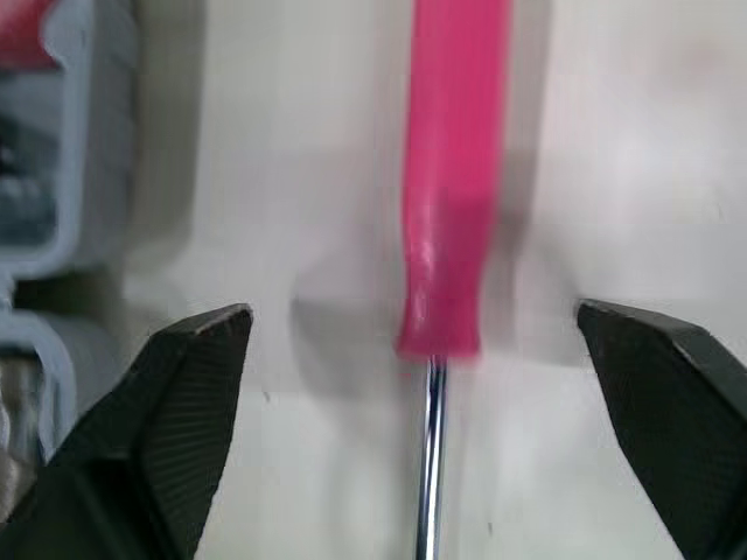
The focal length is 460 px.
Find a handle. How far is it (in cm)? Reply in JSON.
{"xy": [449, 211], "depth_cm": 9.2}
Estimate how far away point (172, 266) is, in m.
0.114
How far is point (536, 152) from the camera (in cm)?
10.3
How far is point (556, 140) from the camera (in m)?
0.103
